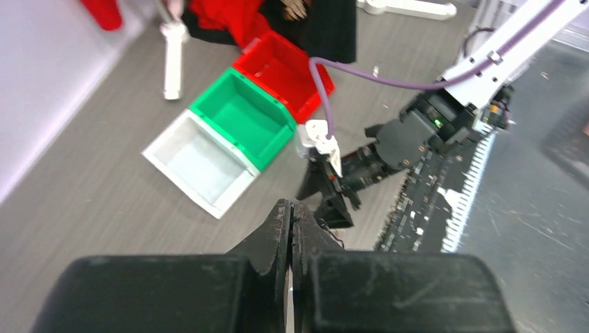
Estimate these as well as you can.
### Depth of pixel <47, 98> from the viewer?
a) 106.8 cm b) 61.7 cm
b)

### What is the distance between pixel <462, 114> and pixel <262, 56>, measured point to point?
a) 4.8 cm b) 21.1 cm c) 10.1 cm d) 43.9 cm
d)

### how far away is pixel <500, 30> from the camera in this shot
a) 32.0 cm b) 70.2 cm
a)

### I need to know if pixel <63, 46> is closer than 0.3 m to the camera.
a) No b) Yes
a)

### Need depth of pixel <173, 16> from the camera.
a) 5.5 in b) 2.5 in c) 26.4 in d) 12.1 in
c)

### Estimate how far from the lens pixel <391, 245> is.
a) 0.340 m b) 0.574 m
b)

